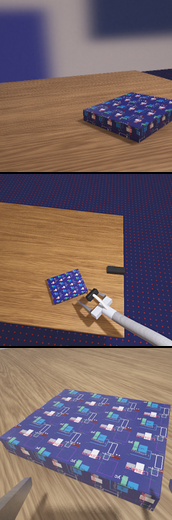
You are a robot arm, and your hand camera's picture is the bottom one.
> Along the line the hand is pointing, how far ahead of the fingertips does the box lie?
8.0 cm
